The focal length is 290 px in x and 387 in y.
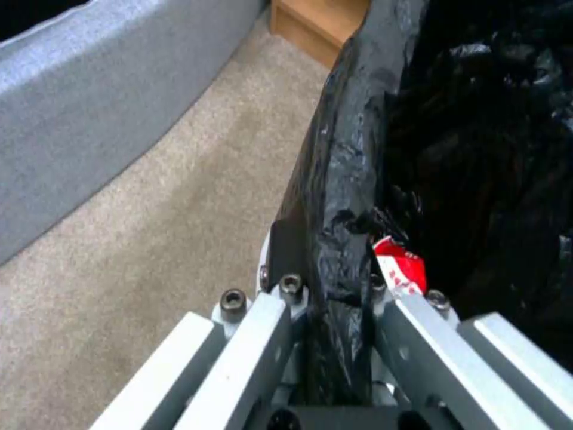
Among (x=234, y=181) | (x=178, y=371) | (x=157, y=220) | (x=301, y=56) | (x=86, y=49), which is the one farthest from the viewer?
(x=301, y=56)

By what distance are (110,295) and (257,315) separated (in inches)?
15.73

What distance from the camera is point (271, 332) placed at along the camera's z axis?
0.264 feet

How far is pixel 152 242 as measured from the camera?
1.451 feet

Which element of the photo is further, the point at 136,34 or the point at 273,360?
the point at 136,34

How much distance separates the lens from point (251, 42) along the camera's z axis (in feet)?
2.200

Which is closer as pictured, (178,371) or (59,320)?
(178,371)

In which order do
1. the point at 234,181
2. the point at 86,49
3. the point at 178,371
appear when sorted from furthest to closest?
the point at 234,181, the point at 86,49, the point at 178,371

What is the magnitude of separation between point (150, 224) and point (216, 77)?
0.911ft

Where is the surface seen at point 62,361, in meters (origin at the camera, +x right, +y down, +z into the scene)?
(-0.281, 0.137, 0.361)

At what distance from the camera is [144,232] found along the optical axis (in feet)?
1.464

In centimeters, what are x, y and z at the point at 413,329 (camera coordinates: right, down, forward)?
(3.5, 2.3, 7.9)

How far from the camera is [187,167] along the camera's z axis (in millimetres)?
506

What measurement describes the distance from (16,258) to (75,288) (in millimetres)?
90

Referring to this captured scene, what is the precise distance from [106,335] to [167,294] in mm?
83

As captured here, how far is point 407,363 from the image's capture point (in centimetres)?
8.2

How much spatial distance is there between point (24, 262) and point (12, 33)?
0.740 feet

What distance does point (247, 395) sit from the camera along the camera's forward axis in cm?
6.7

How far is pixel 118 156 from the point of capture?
455 millimetres

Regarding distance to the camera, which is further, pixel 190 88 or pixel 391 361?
pixel 190 88

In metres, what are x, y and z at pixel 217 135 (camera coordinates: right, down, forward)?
(-0.129, -0.112, 0.545)

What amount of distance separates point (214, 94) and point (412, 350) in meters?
0.577

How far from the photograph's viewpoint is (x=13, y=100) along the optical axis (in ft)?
1.013
